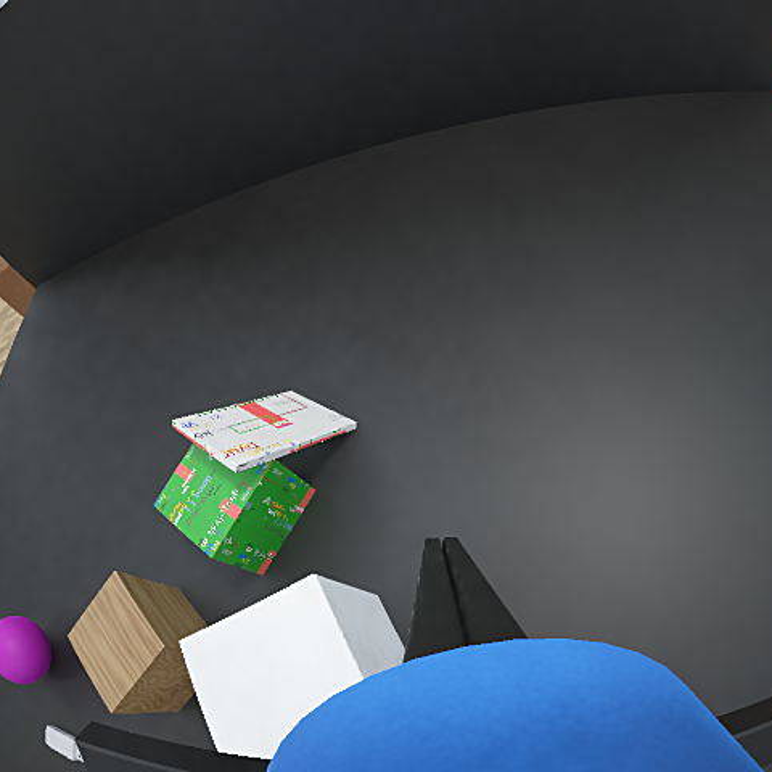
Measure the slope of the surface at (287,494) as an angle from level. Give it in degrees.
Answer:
90
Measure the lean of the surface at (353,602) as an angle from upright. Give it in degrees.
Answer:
0
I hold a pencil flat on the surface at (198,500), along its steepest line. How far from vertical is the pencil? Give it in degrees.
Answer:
90
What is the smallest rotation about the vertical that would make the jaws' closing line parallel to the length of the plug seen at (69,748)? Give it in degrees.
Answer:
3
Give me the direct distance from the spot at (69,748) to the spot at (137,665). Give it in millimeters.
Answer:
164
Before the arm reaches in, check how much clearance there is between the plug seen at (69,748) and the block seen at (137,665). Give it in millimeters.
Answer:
98
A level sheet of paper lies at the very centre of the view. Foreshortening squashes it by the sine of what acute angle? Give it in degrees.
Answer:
55
